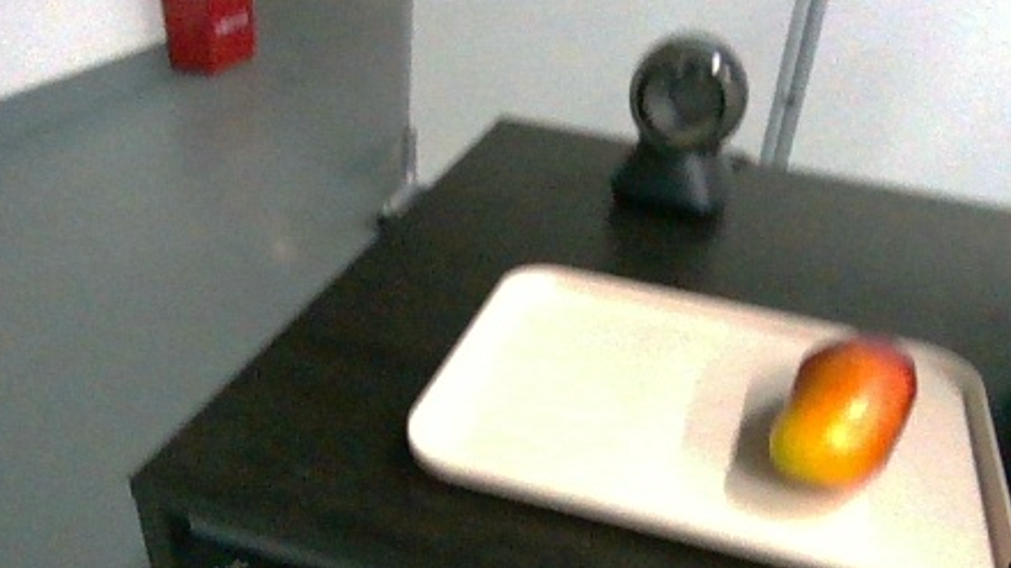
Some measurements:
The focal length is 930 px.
To grasp the mango, the gripper must open about 5.8 centimetres.
From the camera's viewpoint, the closer of the mango and the tray is the mango.
